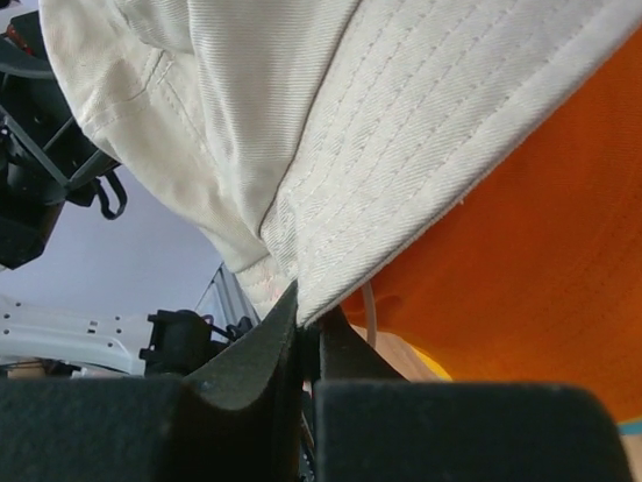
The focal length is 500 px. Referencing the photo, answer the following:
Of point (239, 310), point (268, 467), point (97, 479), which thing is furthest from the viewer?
point (239, 310)

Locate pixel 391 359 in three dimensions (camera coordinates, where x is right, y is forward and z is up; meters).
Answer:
(0.067, 0.475, -0.112)

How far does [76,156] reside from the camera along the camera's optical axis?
27.7 cm

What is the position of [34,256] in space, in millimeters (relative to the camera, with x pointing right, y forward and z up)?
(-239, 421, -13)

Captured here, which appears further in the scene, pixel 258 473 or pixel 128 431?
pixel 258 473

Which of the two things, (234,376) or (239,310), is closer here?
(234,376)

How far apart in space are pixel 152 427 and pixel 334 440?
0.039ft

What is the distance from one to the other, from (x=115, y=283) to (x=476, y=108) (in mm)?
915

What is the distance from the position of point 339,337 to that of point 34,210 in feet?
1.232

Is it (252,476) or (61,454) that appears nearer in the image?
(61,454)

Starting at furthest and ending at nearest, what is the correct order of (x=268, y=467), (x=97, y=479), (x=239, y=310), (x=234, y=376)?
(x=239, y=310) > (x=234, y=376) > (x=268, y=467) > (x=97, y=479)

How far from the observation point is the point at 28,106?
10.67 inches

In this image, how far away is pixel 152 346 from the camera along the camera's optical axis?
0.596 meters

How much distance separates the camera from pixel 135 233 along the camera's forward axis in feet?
2.901

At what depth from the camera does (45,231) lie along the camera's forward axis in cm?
40.7

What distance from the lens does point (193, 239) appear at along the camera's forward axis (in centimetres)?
92.3

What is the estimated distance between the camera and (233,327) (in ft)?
2.656

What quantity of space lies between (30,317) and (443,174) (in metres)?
0.603

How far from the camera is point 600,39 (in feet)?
0.279

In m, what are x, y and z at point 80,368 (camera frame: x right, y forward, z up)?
(-0.286, 0.604, -0.152)

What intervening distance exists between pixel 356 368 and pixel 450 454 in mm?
52

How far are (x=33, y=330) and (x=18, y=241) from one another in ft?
0.665

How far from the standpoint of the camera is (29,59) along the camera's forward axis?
261mm
